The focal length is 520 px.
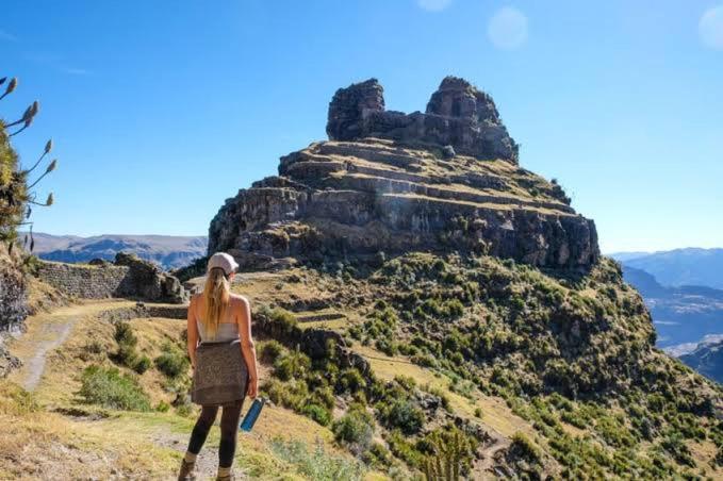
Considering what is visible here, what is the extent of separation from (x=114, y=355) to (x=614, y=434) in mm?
41274

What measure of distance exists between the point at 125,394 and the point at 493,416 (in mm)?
27321

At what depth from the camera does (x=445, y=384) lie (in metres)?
37.5

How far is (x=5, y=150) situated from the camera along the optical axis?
26.3ft

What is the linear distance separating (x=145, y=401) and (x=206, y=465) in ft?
23.5

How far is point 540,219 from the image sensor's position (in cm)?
7006

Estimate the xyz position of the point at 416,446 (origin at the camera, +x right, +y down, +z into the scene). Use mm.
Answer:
(2567, 9553, 24297)

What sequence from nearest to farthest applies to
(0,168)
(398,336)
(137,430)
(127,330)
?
(0,168) → (137,430) → (127,330) → (398,336)

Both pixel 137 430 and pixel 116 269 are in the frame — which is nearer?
pixel 137 430

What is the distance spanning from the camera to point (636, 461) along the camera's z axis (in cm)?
4041

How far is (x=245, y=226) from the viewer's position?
54844 millimetres

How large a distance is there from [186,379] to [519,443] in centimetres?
1959

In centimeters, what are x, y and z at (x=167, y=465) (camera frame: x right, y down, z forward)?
(-271, 315, 732)

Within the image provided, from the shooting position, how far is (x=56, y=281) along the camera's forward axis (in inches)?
1006

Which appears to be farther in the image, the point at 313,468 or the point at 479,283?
the point at 479,283

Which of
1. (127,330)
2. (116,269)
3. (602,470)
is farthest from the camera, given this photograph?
(602,470)

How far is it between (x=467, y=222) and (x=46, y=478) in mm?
58600

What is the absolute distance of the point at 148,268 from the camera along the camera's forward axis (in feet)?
99.8

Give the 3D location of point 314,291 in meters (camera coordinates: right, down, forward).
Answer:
(-4.06, 4.38, 45.38)

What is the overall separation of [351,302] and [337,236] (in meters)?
9.40

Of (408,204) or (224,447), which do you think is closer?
(224,447)

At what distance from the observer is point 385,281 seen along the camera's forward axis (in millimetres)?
51125

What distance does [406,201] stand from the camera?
195 ft
